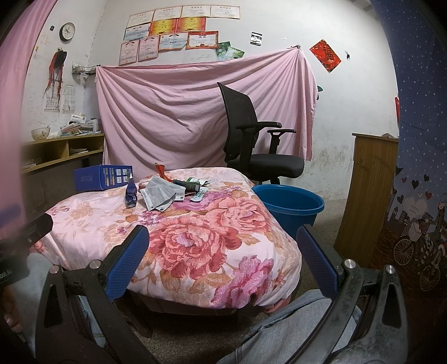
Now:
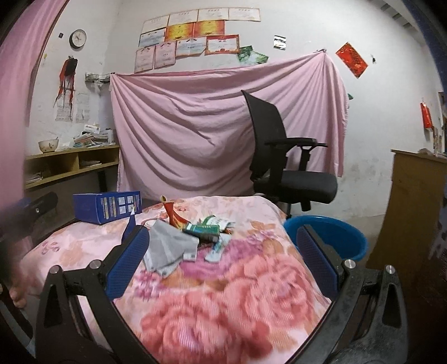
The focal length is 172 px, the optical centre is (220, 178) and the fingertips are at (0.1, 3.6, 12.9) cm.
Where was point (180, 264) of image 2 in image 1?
[172, 203]
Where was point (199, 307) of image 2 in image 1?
[188, 222]
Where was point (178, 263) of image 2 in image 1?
[171, 202]
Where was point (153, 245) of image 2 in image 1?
[152, 192]
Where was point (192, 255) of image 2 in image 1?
[181, 197]
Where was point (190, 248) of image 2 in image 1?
[179, 192]
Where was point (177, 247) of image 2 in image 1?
[170, 190]
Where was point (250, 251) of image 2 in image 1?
[223, 195]
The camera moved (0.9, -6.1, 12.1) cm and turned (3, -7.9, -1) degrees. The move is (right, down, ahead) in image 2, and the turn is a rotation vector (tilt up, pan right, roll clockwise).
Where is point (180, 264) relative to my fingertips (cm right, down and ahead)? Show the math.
Match in image 1: (172, 203)
Lens distortion: too large to triangulate
Depth by eye ≈ 23.6 cm
Right of the camera ≈ -6.2 cm
Down from the camera ≈ 13.2 cm
From the fingertips = (right, down, depth) - fingertips = (-6.2, 13.2, 23.6) - (0.1, 3.6, 12.9) = (-6.3, 9.6, 10.7) cm
Between the fingers? no
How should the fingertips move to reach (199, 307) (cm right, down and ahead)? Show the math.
Match in image 1: (188, 222)
Lens distortion: too large to triangulate
Depth by eye ≈ 15.7 cm
Right of the camera ≈ -2.5 cm
Down from the camera ≈ 14.8 cm
From the fingertips = (right, down, depth) - fingertips = (-2.5, 14.8, 15.7) - (0.1, 3.6, 12.9) = (-2.6, 11.2, 2.8) cm
Between the fingers? no
